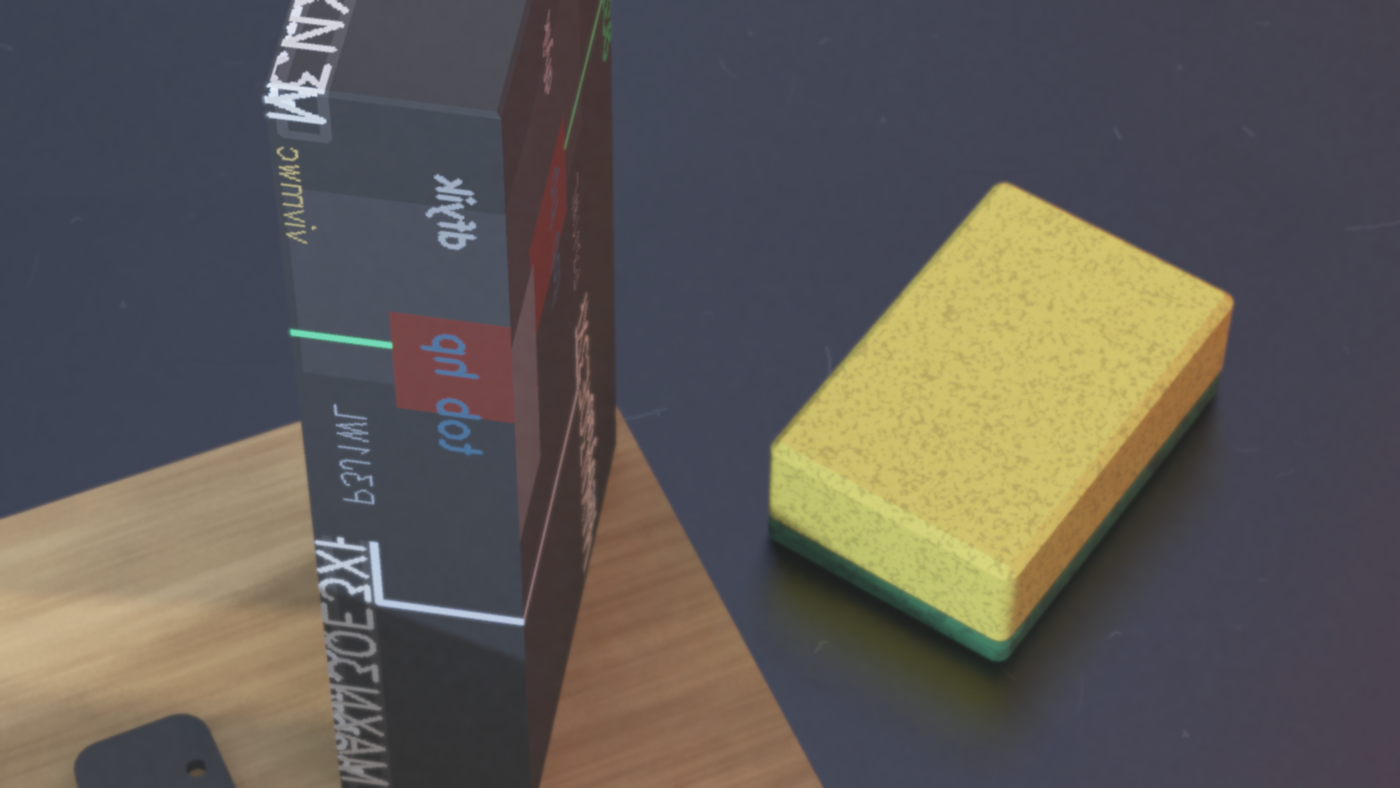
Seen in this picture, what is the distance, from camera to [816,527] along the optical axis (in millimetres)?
800

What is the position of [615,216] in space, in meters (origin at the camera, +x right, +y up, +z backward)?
(-0.018, 0.038, -0.868)

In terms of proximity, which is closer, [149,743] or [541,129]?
[541,129]

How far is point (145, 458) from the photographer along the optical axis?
0.826 meters

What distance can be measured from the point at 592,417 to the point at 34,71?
0.608 feet

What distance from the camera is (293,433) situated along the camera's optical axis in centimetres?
83.0

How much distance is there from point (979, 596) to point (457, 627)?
113mm

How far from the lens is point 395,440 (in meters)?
0.684

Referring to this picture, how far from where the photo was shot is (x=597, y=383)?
782mm

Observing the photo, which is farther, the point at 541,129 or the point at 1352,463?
the point at 1352,463

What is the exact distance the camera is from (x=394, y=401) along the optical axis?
676 mm

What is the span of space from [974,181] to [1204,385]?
0.259 feet

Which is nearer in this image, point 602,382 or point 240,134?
point 602,382

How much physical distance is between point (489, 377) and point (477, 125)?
0.201ft

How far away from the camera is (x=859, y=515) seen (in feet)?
2.586

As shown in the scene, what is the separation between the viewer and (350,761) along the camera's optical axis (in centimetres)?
76.5

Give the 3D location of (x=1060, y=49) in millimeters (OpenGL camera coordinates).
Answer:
(80, 77, -900)
